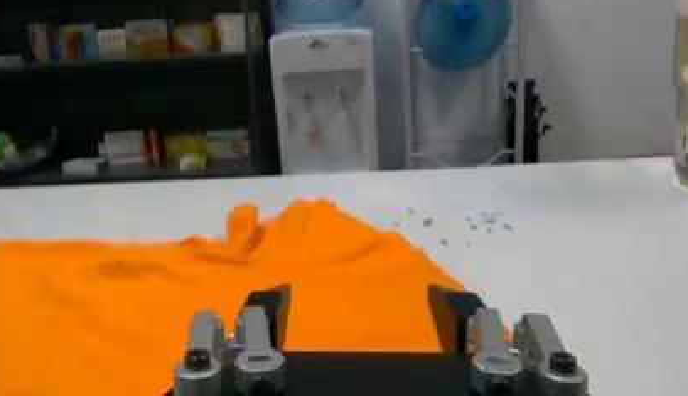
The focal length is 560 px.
<question>In this picture, how far from the camera is pixel (10, 334), in meters? Number only.</question>
<answer>0.4</answer>
<question>Between pixel (324, 61) and pixel (127, 34), which is further from where the shot was taken?</question>
<answer>pixel (127, 34)</answer>
<question>Does pixel (552, 139) lie beyond 1 m of the camera?</question>
<answer>Yes</answer>
<question>What depth does the camera see pixel (49, 93) at, in meters? Number only.</question>
<answer>2.0</answer>
<question>How far would I have to move to get from pixel (147, 37) to pixel (10, 334) in a straight line, in meters? Number only.</question>
<answer>1.6</answer>
